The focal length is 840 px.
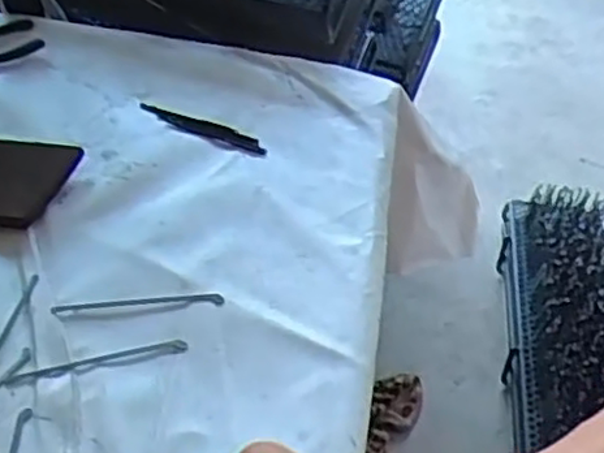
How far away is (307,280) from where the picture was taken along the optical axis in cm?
57.6

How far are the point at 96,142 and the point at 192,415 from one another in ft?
0.912

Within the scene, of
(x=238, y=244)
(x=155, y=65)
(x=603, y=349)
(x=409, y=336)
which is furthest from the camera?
(x=409, y=336)

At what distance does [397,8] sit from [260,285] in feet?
1.994

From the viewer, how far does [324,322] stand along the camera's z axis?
0.548 m

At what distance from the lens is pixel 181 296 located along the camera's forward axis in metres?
0.557

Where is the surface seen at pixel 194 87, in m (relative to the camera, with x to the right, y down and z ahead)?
(-0.094, -0.121, 0.736)

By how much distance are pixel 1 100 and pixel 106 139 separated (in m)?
0.114

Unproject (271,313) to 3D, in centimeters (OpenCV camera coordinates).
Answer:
(-2.0, 5.7, 55.1)

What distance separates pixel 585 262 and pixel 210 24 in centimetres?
67.6

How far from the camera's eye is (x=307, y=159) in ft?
2.187

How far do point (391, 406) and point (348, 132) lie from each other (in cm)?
55.5

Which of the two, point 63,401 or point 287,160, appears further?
point 287,160

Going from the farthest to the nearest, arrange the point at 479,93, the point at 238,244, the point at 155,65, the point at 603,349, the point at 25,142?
the point at 479,93 > the point at 603,349 > the point at 155,65 > the point at 25,142 > the point at 238,244

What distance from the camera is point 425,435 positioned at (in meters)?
1.122

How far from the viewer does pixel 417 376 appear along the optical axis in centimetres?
118.6

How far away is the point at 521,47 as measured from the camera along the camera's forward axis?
192.7cm

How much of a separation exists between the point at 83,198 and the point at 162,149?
0.261 feet

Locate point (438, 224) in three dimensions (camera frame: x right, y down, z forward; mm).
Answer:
(137, -2, 852)

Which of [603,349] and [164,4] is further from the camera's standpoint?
[603,349]

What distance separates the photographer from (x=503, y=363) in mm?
1216

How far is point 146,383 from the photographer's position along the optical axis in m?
0.510

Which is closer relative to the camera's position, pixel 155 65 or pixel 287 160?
pixel 287 160
